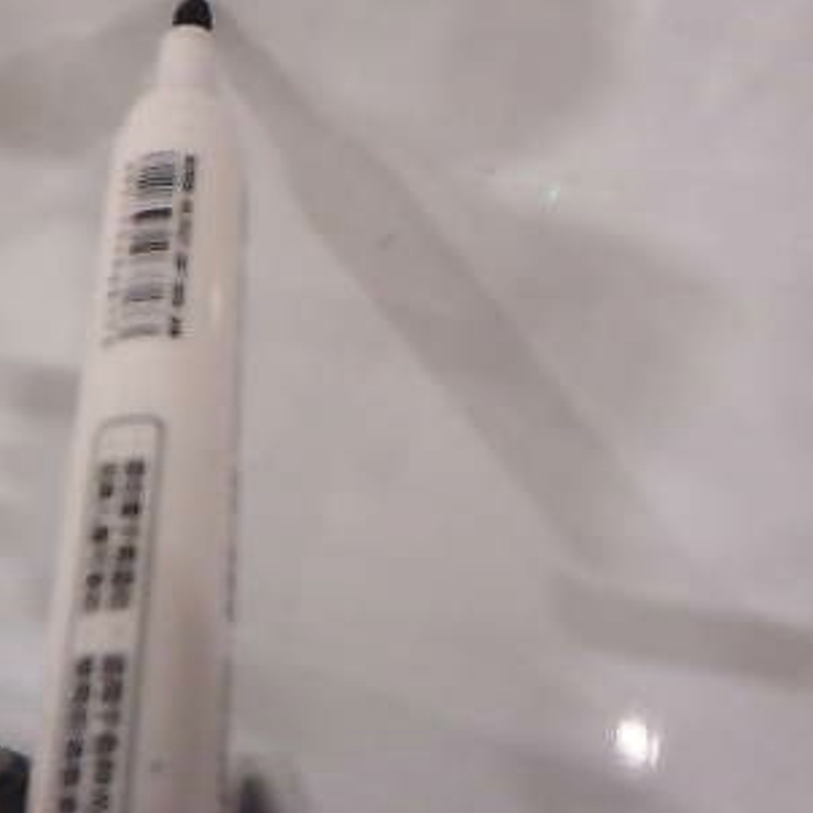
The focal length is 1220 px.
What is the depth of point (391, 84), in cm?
14.8
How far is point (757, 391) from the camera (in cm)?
16.2
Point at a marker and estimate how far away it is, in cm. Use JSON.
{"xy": [127, 773], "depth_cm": 8.8}
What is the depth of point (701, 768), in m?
0.218
